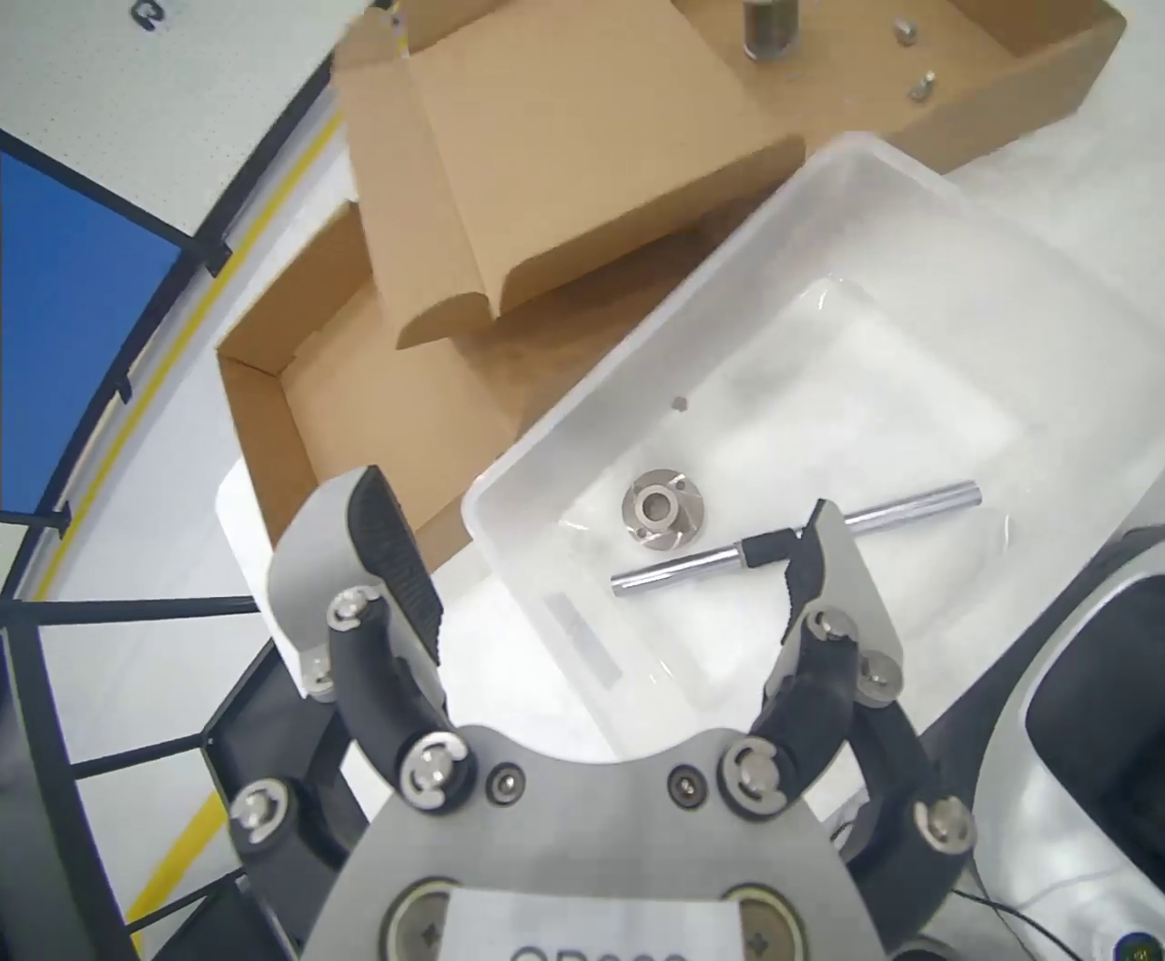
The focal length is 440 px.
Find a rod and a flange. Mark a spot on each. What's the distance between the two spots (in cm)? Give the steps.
Rod: at (684, 567), depth ≈ 29.0 cm
Flange: at (663, 515), depth ≈ 29.4 cm
Gap in the image plane ≈ 3.7 cm
Depth gap = 29.4 − 29.0 = 0.4 cm
Distance = √(gap in the image plane² + depth gap²) = √(3.7² + 0.4²) = 3.7 cm
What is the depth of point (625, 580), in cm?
30.2
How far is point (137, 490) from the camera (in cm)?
168.2
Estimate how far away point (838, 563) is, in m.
0.096
